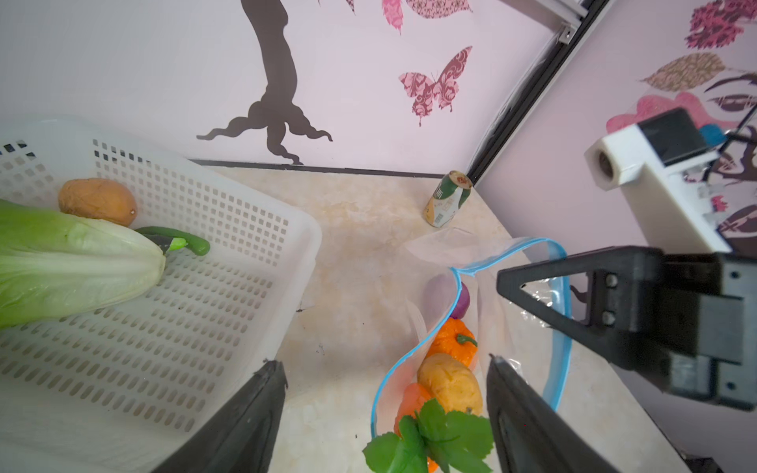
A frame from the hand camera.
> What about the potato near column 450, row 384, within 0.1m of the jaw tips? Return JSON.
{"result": false}
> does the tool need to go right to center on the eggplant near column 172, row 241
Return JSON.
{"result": false}
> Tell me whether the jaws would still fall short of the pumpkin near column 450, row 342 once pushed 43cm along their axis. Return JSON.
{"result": false}
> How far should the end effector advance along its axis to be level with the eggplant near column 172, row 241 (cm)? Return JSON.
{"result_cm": 23.4}
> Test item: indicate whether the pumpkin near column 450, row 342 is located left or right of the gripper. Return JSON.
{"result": "right"}
